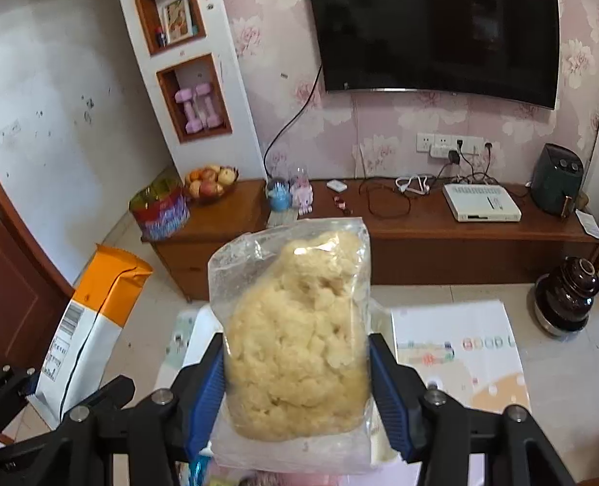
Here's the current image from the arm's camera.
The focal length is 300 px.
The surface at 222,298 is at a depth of 0.4 feet.
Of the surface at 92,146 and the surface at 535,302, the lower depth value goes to the surface at 535,302.
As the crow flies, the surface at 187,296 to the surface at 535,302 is 5.6 feet.
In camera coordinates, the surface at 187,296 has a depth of 4.7 feet.
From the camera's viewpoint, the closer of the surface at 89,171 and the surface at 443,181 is the surface at 443,181.
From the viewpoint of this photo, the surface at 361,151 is 4.3 feet away.
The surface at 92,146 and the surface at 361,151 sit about 6.5 feet from each other.
